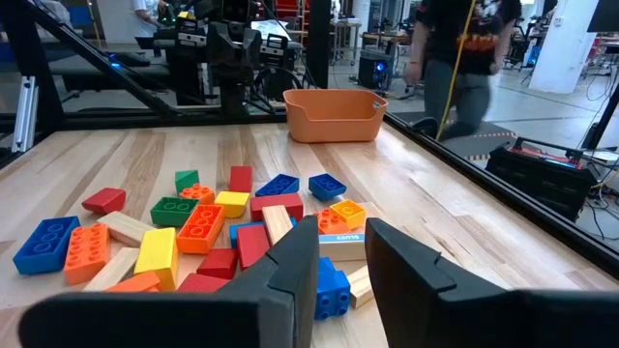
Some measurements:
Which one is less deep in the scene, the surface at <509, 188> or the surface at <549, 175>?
the surface at <509, 188>
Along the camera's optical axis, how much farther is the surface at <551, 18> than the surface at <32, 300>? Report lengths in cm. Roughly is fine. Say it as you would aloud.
four hundred thirty-four centimetres
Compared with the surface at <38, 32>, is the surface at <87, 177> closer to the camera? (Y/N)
Y
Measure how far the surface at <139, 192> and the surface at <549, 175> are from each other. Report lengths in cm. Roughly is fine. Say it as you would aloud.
two hundred fourteen centimetres
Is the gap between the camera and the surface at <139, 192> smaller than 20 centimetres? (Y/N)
N
